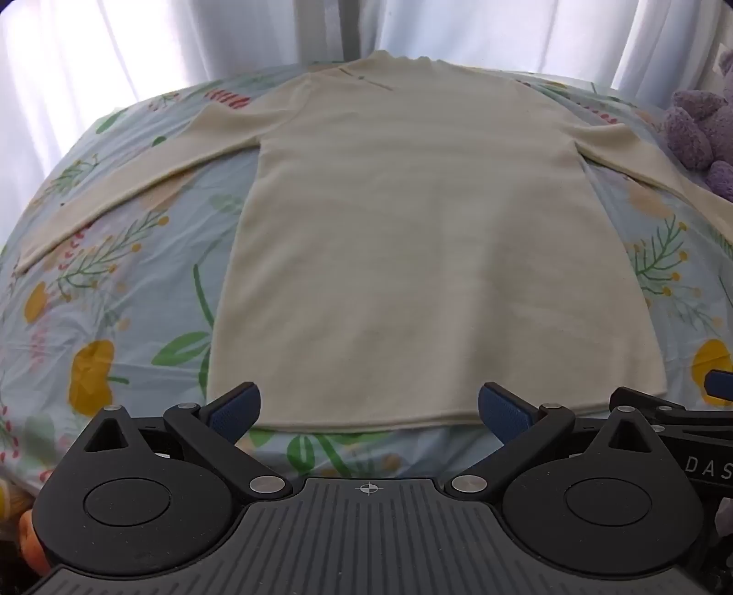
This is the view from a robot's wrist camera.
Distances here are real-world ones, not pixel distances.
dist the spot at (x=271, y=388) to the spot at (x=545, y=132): 43.9 cm
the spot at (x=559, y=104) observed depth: 40.7 cm
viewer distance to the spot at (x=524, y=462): 6.5 cm
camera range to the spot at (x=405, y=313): 24.8 cm
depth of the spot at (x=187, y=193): 33.5 cm
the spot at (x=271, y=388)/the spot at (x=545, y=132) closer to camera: the spot at (x=271, y=388)
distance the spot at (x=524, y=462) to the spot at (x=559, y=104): 55.5 cm
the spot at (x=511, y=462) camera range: 6.6 cm
